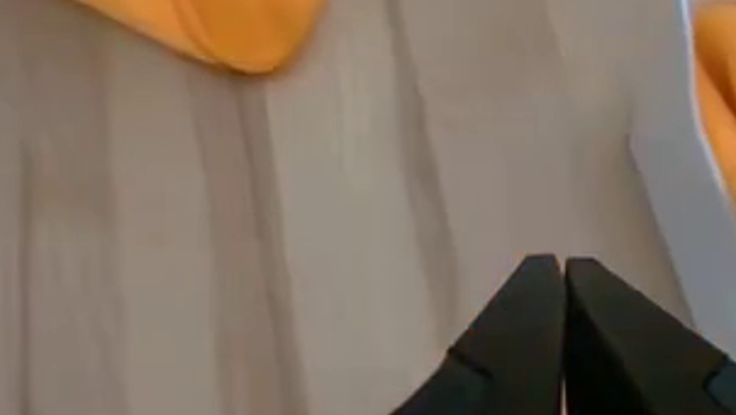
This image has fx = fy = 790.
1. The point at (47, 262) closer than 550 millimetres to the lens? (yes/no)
yes
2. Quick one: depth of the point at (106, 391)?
~227 millimetres
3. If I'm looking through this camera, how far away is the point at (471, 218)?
~233 millimetres
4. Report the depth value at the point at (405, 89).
~246 millimetres
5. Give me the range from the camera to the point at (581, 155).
~236 millimetres
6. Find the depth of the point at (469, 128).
~241 millimetres
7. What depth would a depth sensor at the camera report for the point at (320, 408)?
~221 millimetres
